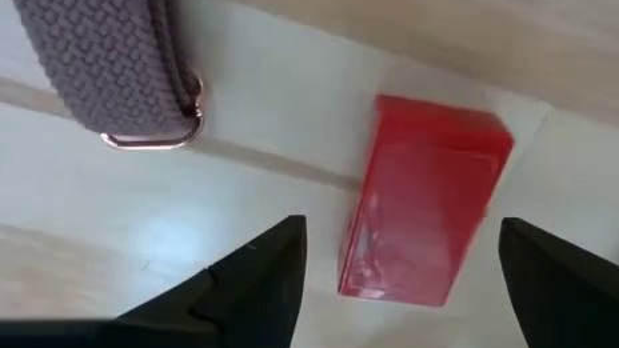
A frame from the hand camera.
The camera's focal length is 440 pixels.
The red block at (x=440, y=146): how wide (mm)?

33 mm

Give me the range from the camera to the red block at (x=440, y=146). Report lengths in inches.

4.2 in

